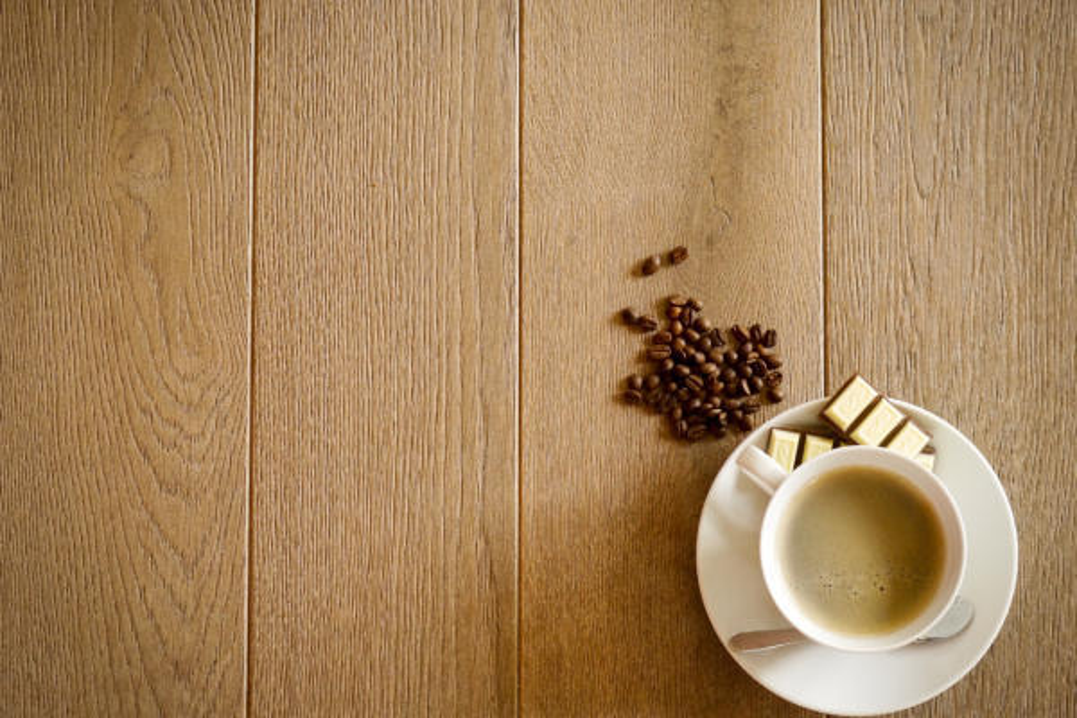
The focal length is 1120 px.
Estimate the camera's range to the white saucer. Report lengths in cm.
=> 53.3 centimeters.
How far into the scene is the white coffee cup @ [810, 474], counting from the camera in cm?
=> 51.2 centimeters.
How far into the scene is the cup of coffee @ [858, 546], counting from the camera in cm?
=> 52.3 centimeters.
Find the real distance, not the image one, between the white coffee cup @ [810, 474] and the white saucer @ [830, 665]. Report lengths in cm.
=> 9.6 centimeters.
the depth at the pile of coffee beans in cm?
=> 56.8 centimeters.
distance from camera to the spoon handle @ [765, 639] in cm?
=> 52.7 centimeters.
